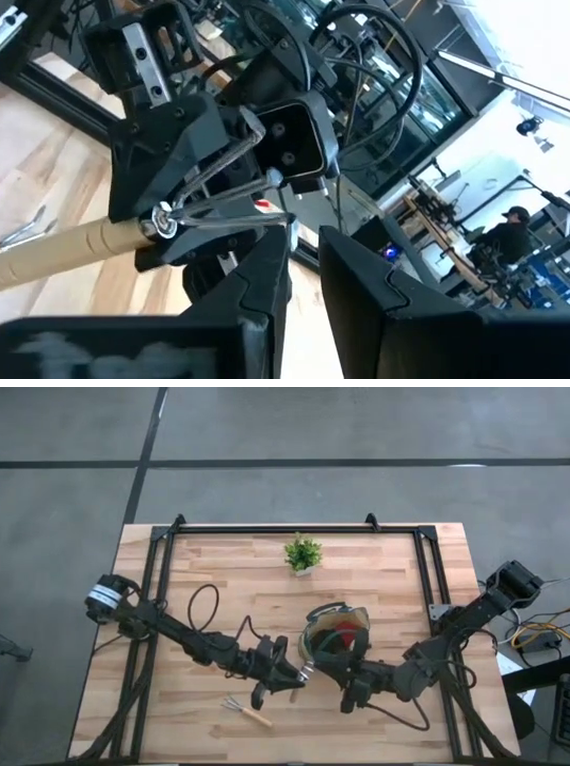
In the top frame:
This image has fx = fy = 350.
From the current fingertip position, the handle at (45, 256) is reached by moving 12.0 centimetres left, 3.3 centimetres down and 4.4 centimetres forward.
